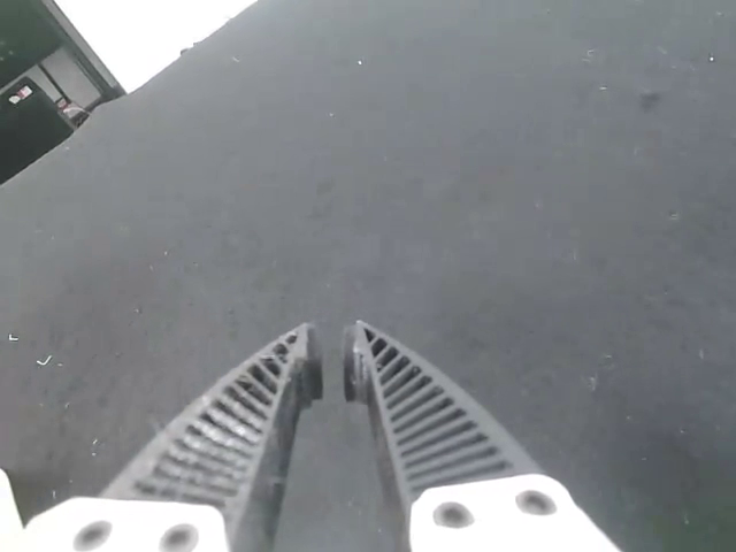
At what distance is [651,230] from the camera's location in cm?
20.4

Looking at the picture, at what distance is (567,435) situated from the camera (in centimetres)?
17.6

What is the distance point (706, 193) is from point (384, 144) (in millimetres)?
146

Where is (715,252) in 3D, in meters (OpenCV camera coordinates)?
(0.130, -0.006, 0.192)

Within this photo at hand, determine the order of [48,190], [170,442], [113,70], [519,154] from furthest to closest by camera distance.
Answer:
1. [113,70]
2. [48,190]
3. [519,154]
4. [170,442]

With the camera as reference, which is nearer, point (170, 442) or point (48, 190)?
point (170, 442)

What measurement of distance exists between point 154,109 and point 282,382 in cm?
31.2

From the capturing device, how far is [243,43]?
37.5 cm

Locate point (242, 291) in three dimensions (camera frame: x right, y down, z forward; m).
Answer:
(-0.058, 0.011, 0.253)

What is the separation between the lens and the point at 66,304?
28.7 centimetres

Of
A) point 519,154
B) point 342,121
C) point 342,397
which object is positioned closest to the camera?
point 342,397

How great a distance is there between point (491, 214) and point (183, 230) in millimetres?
167

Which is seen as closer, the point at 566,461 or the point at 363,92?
the point at 566,461

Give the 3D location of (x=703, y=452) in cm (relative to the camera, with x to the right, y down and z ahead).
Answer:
(10.5, 5.7, 16.1)

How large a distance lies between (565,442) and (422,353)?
0.059m

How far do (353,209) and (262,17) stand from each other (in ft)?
0.698

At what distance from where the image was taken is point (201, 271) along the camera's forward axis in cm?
26.8

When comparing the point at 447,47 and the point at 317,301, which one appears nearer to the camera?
the point at 317,301

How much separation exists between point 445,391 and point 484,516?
0.108 feet

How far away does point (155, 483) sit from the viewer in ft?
0.291

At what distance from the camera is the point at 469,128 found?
26.3 centimetres

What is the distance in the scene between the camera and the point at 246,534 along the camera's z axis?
0.083 meters

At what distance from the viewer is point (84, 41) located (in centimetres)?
264.1
